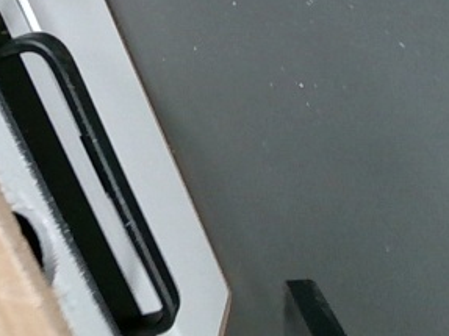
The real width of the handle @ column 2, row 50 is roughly 1.4 inches.
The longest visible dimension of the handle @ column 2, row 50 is 6.5 inches.
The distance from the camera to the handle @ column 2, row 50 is 10.9 inches.
